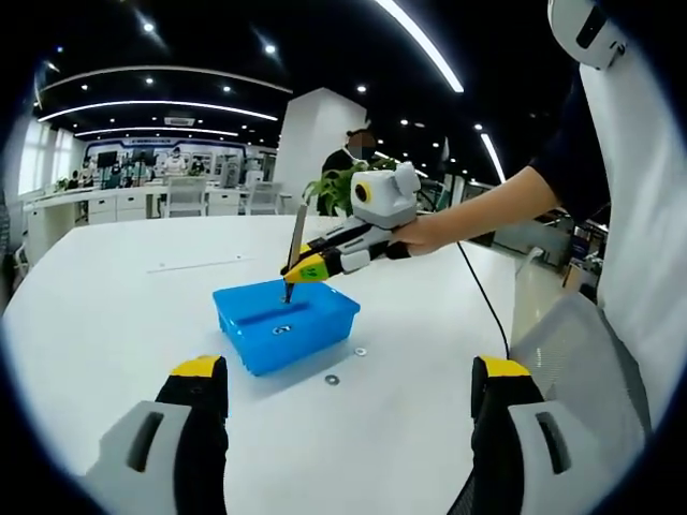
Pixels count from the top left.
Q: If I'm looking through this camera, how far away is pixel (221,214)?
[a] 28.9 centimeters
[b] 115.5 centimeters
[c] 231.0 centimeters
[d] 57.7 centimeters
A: [c] 231.0 centimeters
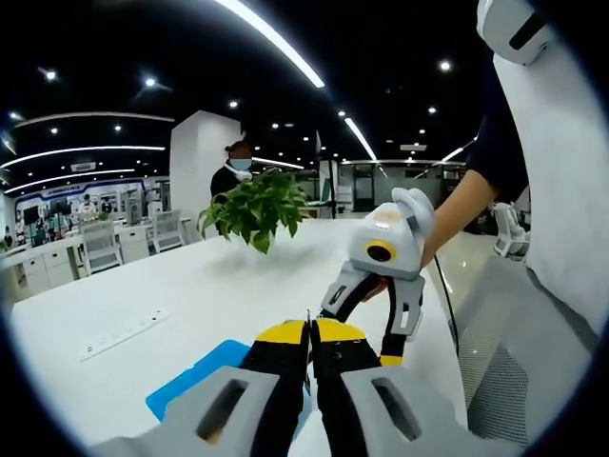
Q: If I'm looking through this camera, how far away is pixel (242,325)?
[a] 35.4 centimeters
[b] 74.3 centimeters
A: [a] 35.4 centimeters
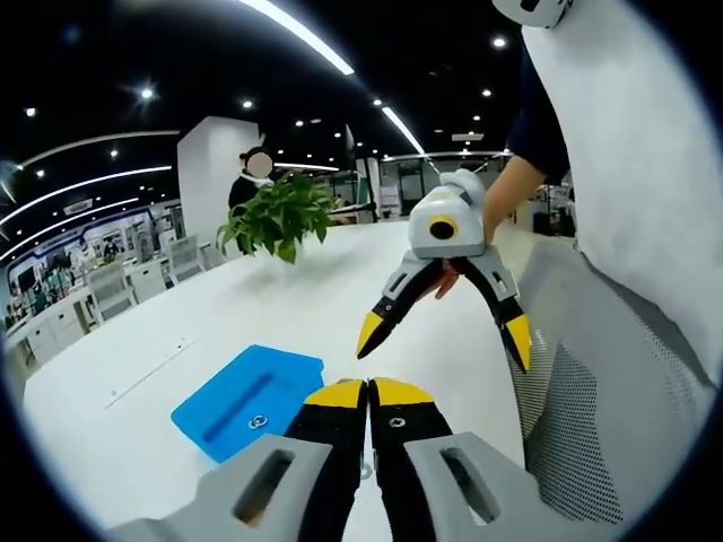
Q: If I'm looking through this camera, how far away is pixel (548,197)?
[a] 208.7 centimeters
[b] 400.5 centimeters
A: [b] 400.5 centimeters
